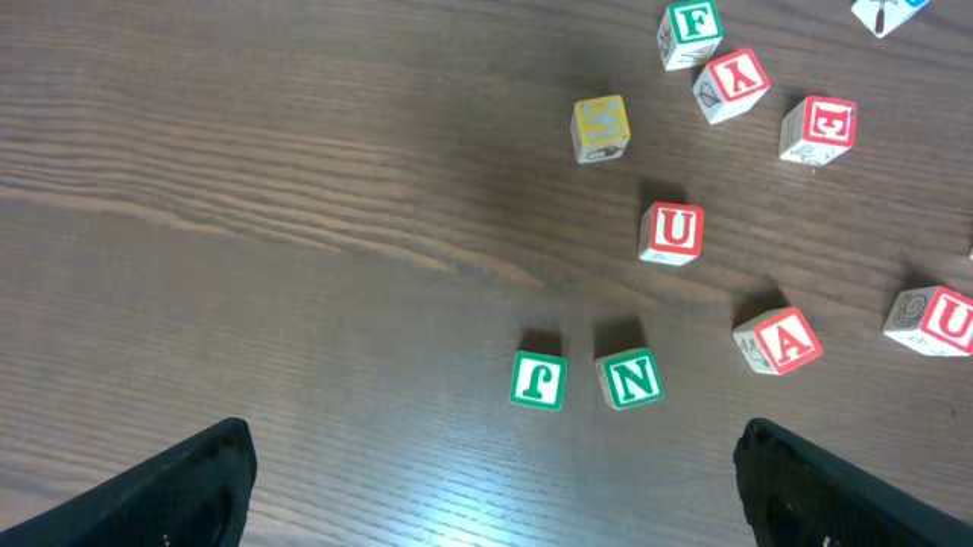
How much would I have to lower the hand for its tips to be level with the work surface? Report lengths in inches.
8.9 inches
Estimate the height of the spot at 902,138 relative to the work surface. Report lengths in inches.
0.0 inches
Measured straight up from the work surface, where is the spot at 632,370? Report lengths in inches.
1.2 inches
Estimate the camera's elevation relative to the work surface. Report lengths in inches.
12.8 inches
